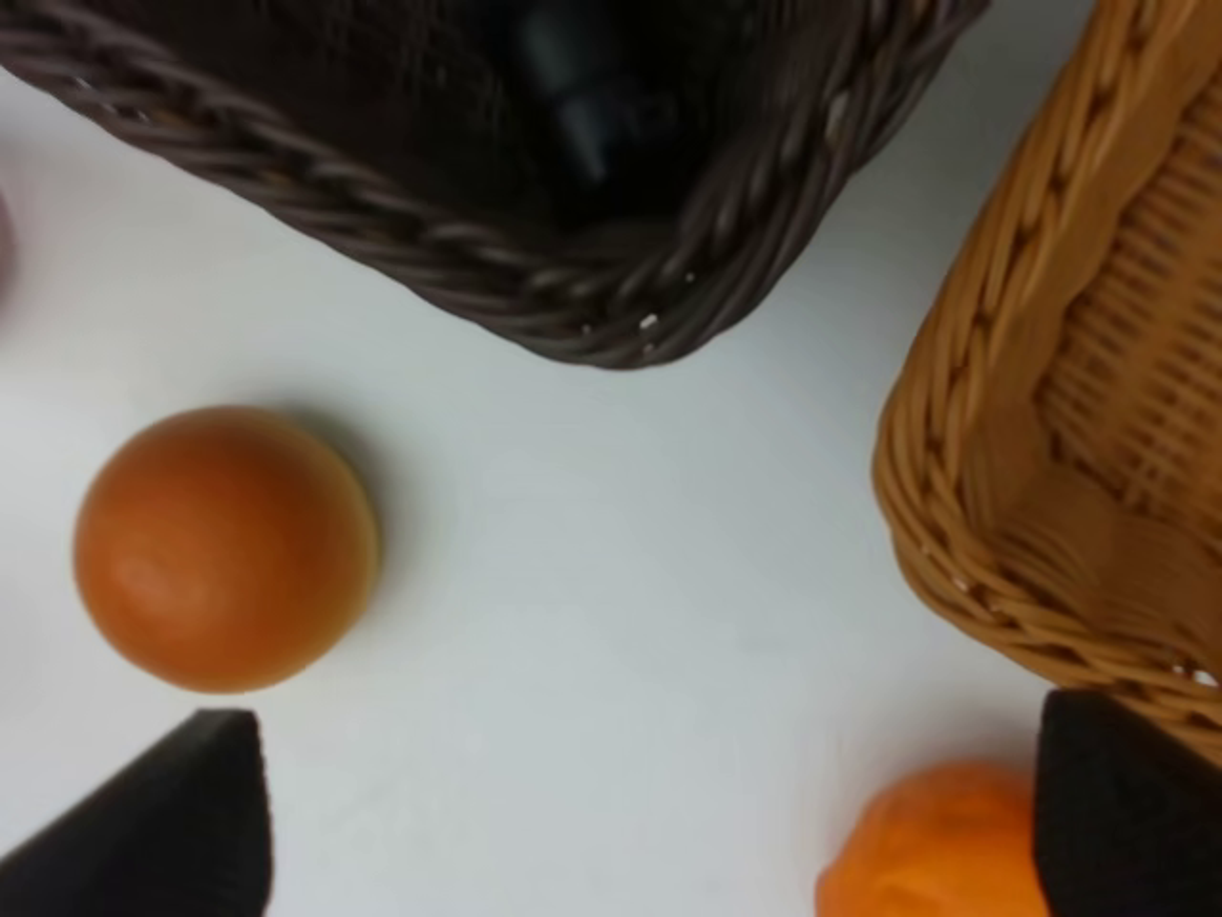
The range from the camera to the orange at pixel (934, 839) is 23 centimetres.
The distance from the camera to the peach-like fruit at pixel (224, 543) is 25 centimetres.
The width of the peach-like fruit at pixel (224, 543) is 6 centimetres.
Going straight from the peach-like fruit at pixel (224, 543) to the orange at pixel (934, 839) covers 16 centimetres.
